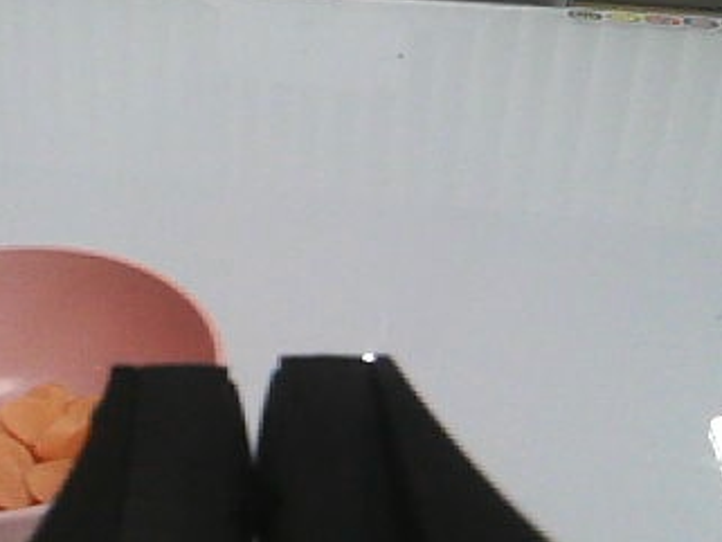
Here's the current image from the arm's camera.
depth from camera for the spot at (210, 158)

The camera is 60.1 cm from the spot at (210, 158).

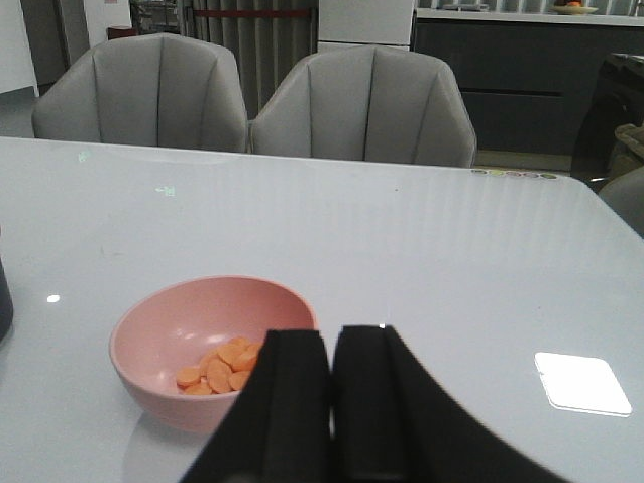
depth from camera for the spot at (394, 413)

The camera is 8.8 cm from the spot at (394, 413).

